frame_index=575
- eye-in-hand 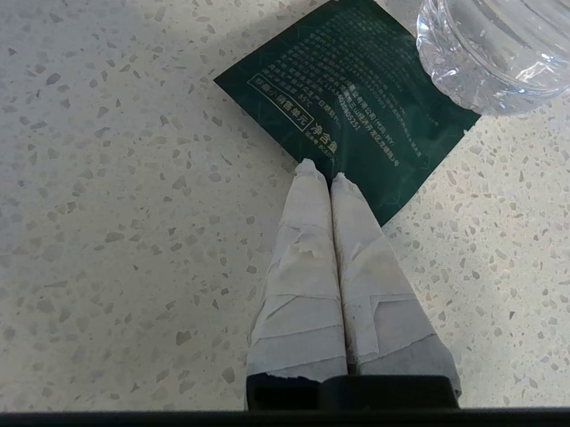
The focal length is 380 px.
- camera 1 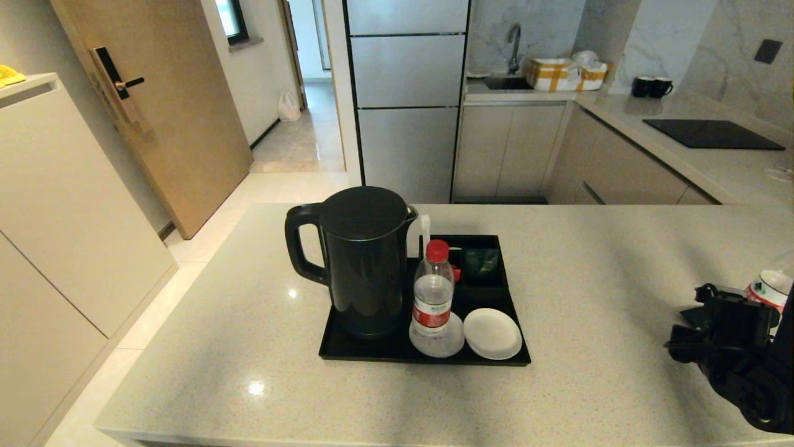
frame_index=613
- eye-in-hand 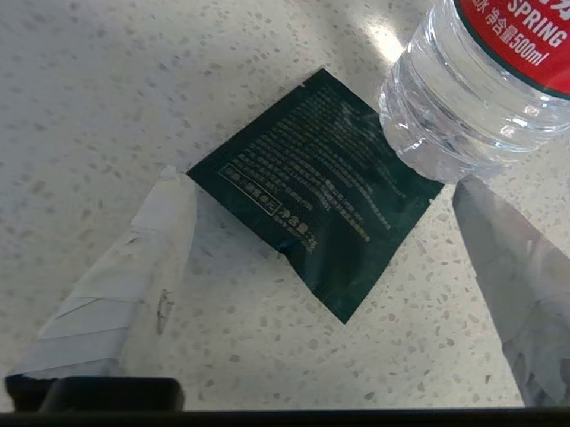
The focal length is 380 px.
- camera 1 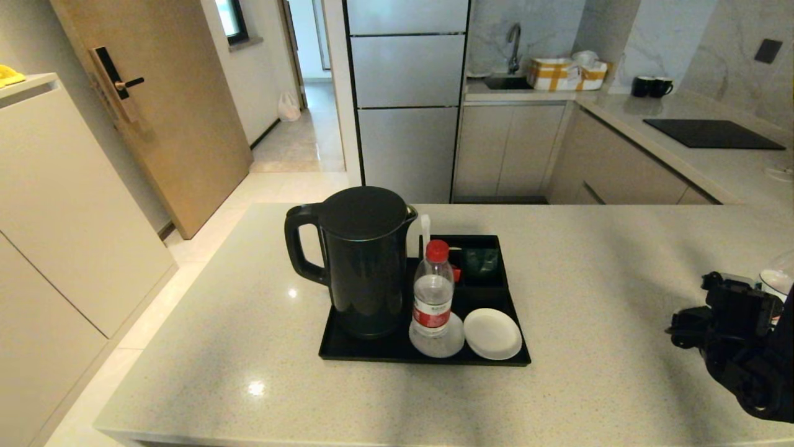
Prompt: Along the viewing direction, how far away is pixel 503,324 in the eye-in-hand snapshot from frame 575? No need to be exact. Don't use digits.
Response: Thirteen centimetres

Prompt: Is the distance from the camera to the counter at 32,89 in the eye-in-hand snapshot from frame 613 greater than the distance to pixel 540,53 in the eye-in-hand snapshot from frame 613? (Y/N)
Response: Y

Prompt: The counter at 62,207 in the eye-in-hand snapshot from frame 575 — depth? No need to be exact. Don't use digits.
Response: Eleven centimetres

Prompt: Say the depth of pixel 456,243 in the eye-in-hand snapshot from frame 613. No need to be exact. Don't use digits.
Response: Fifteen centimetres

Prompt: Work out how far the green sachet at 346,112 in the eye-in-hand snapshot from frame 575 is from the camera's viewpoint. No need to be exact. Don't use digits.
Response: Thirteen centimetres

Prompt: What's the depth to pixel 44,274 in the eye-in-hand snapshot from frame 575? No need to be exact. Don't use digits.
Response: Eleven centimetres

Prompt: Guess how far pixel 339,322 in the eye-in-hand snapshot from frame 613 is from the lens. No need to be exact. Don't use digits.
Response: Thirteen centimetres

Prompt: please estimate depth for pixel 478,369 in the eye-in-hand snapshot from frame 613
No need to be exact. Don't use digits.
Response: Fourteen centimetres

